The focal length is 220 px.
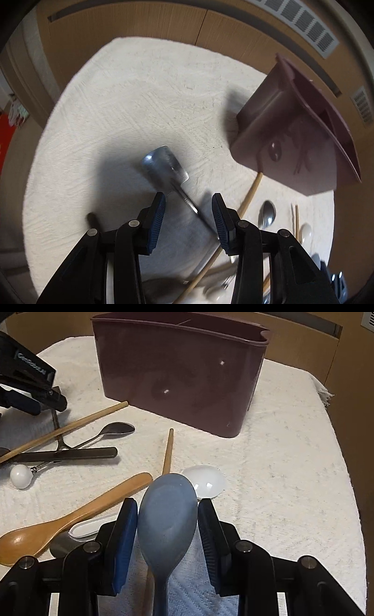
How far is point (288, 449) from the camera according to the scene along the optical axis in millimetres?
226

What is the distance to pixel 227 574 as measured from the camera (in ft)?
0.236

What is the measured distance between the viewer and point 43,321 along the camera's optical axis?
0.431 m

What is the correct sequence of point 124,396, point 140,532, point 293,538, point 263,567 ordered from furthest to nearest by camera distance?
point 124,396, point 293,538, point 140,532, point 263,567

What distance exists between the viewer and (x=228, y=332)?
212 mm

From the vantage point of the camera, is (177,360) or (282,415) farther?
(282,415)

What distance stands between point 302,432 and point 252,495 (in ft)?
0.410

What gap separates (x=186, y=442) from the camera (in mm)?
219

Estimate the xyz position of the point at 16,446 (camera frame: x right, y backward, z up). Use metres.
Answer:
(-0.188, -0.193, 0.016)

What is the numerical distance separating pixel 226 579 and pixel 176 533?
47mm

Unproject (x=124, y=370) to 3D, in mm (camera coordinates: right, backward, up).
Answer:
(-68, -222, 102)

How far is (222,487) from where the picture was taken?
18.5 centimetres

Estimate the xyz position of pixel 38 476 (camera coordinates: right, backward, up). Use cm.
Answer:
(-13.7, -17.4, -1.4)

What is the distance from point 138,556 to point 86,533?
0.134ft

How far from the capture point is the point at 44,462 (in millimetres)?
175

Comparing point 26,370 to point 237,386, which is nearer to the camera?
point 26,370

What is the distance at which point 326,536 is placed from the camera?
158mm

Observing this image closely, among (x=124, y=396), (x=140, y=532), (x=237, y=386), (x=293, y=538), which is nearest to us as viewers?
(x=140, y=532)

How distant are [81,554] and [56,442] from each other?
174 millimetres

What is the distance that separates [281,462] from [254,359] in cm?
10.5

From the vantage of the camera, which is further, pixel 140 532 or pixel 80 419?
pixel 80 419

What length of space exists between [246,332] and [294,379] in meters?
0.195

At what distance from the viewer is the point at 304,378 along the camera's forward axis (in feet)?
1.186
